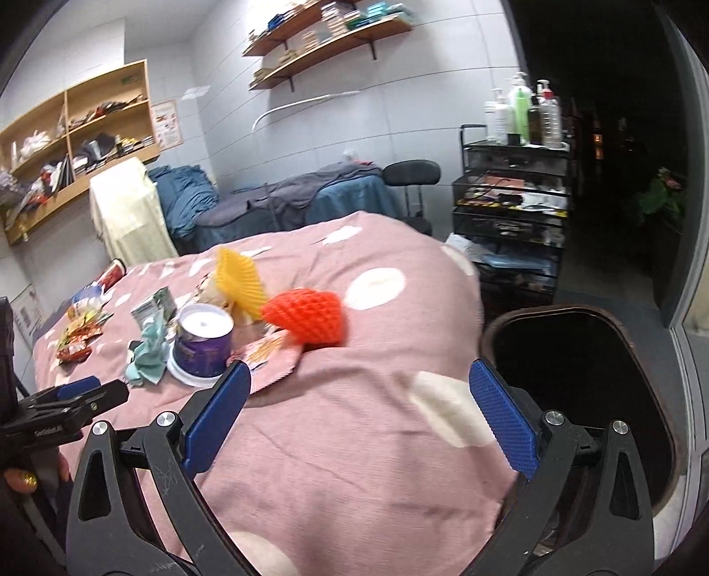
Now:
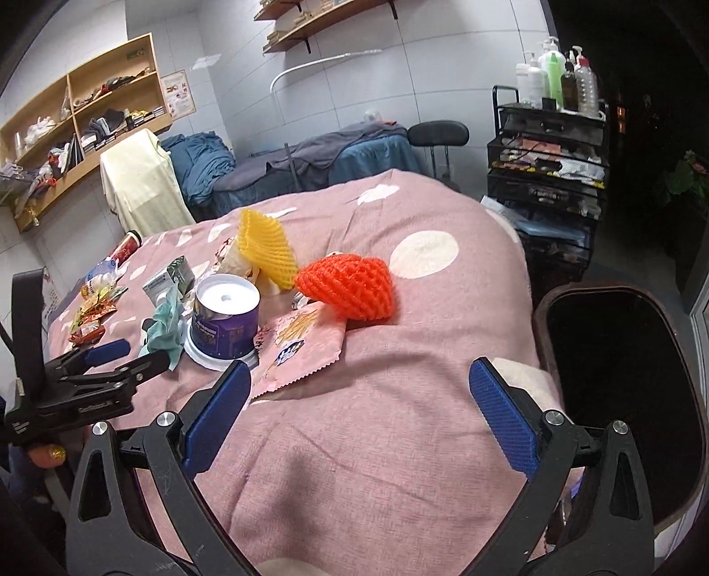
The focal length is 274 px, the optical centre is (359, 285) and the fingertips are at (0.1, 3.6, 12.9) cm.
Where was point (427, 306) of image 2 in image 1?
[371, 332]
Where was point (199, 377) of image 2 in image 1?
[179, 391]
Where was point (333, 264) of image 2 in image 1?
[290, 297]
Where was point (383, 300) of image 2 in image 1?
[331, 327]
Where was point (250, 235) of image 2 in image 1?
[226, 271]
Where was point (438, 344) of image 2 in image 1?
[374, 362]
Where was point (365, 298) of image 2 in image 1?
[317, 325]
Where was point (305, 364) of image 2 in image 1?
[265, 378]
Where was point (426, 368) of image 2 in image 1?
[362, 380]
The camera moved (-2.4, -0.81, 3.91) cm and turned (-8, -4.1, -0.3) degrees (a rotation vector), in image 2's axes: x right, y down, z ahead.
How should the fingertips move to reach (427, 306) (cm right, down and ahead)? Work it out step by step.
Match in image 1: (371, 332)
Lens distortion: small
Corrected for the turn = (371, 332) rotated by (8, 4.1, 0.3) degrees = (390, 294)
Disparity in x = 390 − 427 = -37 px
Pixels from centre = 390 − 359 = 31 px
Depth = (focal length × move right − pixels from centre × move ahead) ÷ disparity = (274 × (-2.4) − 31 × 3.91) ÷ (-37) = (-657.6 − 121.21) ÷ (-37) = -778.81 ÷ (-37) = 21.0 cm
Right of the camera ≈ 5.4 cm
Down from the camera ≈ 1.7 cm
From the fingertips = (right, down, depth) − fingertips = (5.4, 1.7, 21.0) − (0.1, 3.6, 12.9) = (5.3, -1.9, 8.1) cm
Between the fingers? no
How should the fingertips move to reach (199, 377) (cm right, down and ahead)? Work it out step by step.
Match in image 1: (179, 391)
Lens distortion: too large to triangulate
Depth by eye ≈ 20.2 cm
Right of the camera ≈ -14.3 cm
Down from the camera ≈ 8.2 cm
From the fingertips = (right, down, depth) − fingertips = (-14.3, 8.2, 20.2) − (0.1, 3.6, 12.9) = (-14.4, 4.6, 7.3) cm
Between the fingers? no
